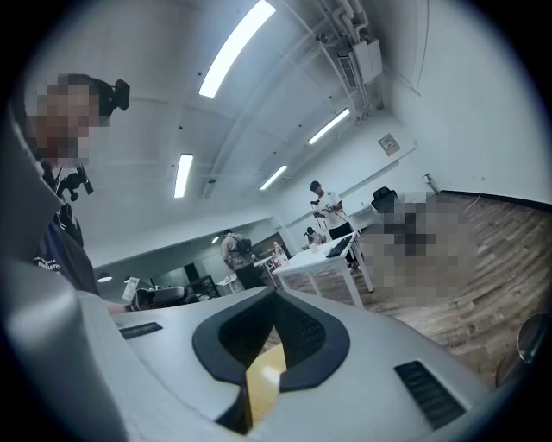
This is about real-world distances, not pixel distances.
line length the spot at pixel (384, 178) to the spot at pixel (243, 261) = 4.8 m
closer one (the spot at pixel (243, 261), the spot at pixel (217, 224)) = the spot at pixel (243, 261)
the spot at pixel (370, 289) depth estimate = 1.3 m
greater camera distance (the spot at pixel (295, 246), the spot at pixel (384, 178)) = the spot at pixel (295, 246)
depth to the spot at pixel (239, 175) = 4.3 m
